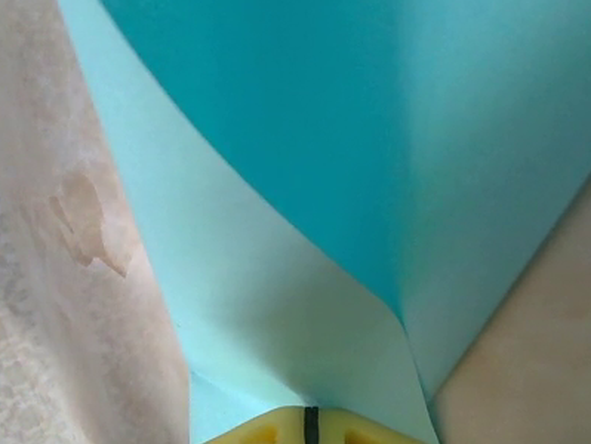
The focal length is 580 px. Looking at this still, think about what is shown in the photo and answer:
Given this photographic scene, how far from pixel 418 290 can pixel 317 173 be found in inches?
0.71

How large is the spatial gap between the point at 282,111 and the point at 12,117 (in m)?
0.139

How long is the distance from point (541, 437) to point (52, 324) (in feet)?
0.626

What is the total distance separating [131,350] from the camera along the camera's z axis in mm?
157

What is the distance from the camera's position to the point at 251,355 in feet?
0.305

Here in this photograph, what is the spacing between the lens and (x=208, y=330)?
0.098m

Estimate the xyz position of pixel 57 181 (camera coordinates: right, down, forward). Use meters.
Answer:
(-0.066, -0.011, 0.163)

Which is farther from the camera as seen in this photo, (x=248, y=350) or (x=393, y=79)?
(x=248, y=350)

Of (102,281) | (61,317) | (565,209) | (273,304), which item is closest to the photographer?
(565,209)

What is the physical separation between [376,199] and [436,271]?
0.010m

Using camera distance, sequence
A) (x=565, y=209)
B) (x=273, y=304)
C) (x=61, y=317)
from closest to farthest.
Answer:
1. (x=565, y=209)
2. (x=273, y=304)
3. (x=61, y=317)

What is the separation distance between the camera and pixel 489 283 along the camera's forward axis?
0.061 meters

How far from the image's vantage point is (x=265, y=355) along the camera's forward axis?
0.090m

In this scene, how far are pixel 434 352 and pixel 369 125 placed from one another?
29mm

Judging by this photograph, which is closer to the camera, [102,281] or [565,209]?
[565,209]

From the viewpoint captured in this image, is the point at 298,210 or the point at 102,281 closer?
the point at 298,210

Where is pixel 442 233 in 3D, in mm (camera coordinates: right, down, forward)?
(16, 1, 62)

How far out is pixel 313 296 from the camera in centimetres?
7.8

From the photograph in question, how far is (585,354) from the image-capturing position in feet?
0.182

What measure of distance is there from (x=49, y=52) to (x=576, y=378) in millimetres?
131

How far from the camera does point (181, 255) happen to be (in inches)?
3.60

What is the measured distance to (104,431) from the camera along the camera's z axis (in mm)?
204

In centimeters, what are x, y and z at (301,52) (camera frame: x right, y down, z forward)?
(0.1, -1.8, 6.3)
